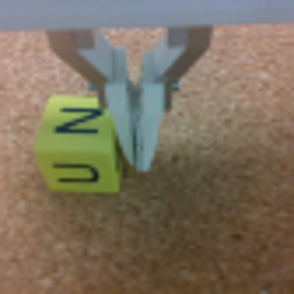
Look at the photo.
Depth of the yellow block from the viewer? No need to be exact. Tell me briefly.

Somewhere near 17 centimetres.

Quick one: is the yellow block under 9 centimetres wide?

yes

